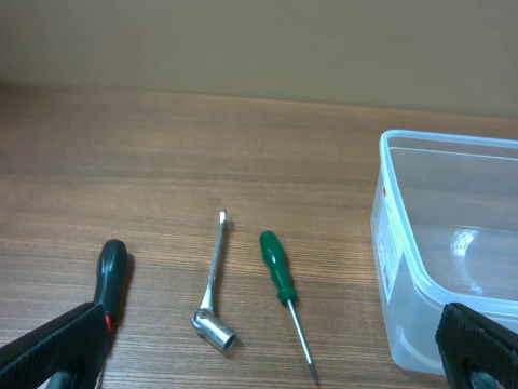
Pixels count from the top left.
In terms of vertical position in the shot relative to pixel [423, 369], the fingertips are further up.
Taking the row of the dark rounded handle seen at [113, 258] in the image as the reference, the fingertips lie below it.
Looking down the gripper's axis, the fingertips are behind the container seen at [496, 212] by 22 cm.
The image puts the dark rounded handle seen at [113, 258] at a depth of 28 cm.
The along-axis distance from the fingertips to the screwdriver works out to 19 cm.
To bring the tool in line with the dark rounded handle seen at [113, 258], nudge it left.
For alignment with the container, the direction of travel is right.
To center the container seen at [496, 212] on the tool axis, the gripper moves 21 cm right and 9 cm down.
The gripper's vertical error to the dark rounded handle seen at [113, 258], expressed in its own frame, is 10 cm down.
